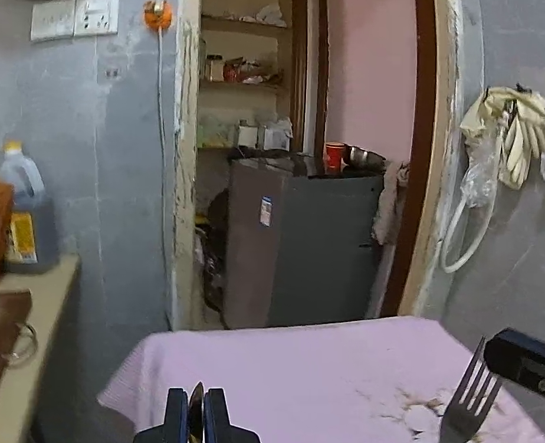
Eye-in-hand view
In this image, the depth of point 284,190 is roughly 1.198 meters.
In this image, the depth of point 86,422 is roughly 0.774 meters.
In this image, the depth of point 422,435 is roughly 0.336 meters.
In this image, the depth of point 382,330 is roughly 0.535 meters.
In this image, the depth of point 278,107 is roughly 2.170 meters.
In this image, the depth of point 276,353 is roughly 0.440 meters.
